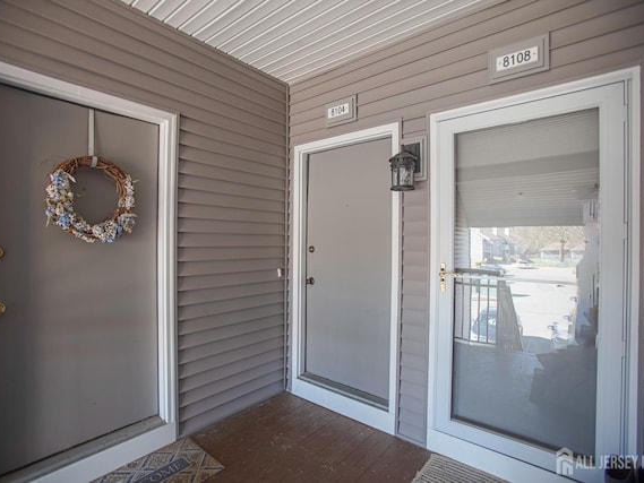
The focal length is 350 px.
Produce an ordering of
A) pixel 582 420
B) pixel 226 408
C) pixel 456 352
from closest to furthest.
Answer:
1. pixel 582 420
2. pixel 456 352
3. pixel 226 408

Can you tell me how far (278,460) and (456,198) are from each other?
79.5 inches

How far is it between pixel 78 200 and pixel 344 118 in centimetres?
190

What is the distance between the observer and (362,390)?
2755 mm

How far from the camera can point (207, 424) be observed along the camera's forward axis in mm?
2561

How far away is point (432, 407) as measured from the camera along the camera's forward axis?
2290mm

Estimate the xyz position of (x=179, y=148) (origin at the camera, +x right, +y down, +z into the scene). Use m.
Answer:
(-0.99, -0.64, 2.38)

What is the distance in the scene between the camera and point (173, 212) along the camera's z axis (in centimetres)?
233

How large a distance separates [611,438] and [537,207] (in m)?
1.21

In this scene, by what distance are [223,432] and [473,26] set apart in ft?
10.4

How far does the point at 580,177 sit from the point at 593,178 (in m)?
0.06

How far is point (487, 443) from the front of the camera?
6.93 feet

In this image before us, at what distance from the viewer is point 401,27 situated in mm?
2325

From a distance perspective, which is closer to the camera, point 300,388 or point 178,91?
point 178,91

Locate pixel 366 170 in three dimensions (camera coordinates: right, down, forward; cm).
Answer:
(34, -56, 273)

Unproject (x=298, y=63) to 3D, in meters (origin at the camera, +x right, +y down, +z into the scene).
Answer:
(-0.19, -1.44, 2.80)

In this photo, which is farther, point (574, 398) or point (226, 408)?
point (226, 408)

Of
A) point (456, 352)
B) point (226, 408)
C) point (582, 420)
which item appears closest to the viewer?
point (582, 420)

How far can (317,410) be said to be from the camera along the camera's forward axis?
282cm

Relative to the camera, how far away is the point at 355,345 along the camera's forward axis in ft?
9.19

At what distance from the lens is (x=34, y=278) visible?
181cm

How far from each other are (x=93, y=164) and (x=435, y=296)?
222 centimetres

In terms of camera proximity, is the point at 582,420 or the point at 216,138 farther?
the point at 216,138
